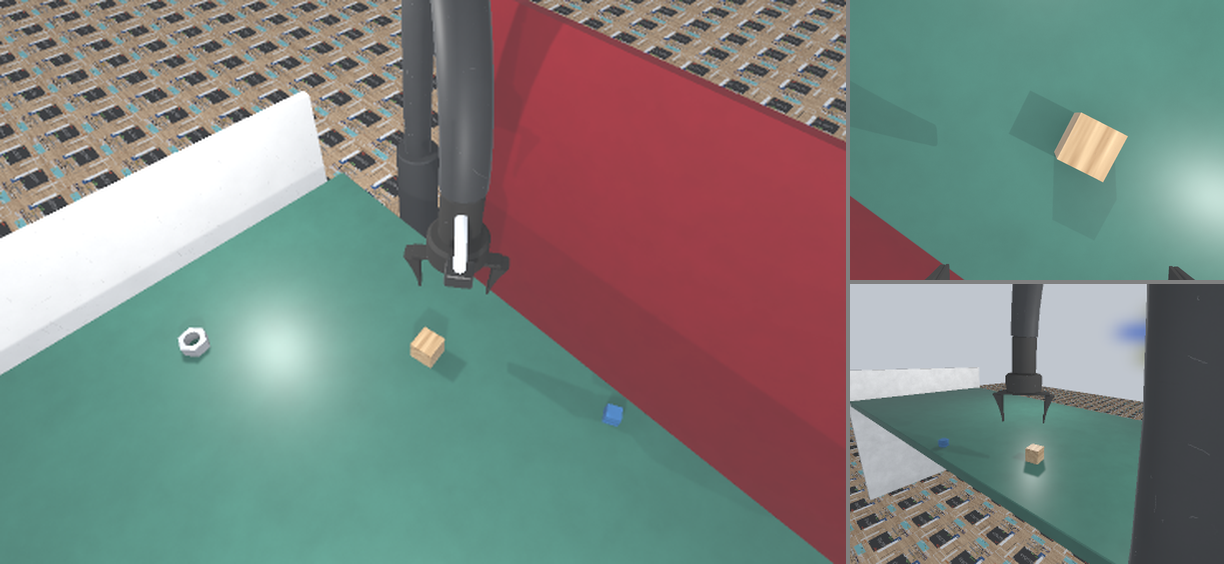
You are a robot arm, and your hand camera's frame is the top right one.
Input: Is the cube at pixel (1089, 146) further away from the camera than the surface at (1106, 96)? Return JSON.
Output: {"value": false}
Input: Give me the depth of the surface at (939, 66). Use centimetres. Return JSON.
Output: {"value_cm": 22.7}
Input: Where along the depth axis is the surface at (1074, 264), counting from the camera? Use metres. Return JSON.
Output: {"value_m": 0.242}
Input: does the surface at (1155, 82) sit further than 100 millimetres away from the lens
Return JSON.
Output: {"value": true}
